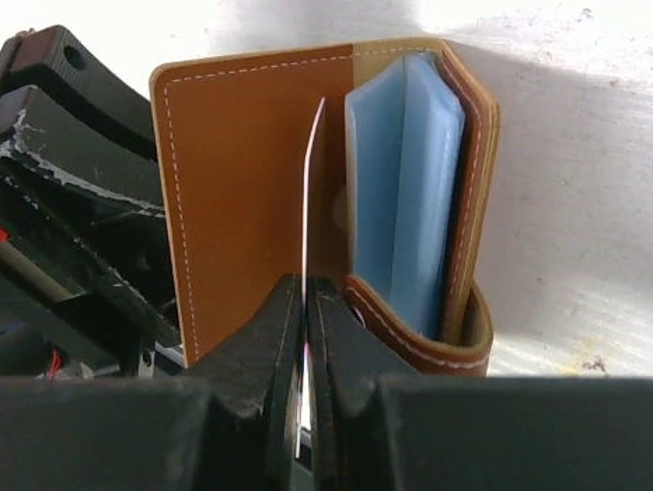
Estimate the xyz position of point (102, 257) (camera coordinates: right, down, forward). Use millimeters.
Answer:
(-64, 3, 155)

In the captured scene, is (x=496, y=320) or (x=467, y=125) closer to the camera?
(x=467, y=125)

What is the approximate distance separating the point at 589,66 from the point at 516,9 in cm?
2.4

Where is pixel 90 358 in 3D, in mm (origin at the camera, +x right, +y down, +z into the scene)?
(-75, 36, 175)

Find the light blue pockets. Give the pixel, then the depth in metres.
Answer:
(402,206), 0.137 metres

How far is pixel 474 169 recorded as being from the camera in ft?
0.39

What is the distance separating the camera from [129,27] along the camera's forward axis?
0.837 feet

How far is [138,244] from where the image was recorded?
17.0cm

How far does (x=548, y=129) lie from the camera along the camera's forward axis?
0.15m

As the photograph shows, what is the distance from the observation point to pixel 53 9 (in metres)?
0.29

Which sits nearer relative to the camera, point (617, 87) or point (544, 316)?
point (617, 87)

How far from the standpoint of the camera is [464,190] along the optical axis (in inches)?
4.87

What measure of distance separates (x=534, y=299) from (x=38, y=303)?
0.14 m

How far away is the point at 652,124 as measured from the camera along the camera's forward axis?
13.3cm

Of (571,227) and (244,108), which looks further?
(571,227)

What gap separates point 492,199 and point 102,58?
218 millimetres

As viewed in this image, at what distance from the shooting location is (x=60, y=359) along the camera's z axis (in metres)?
0.48
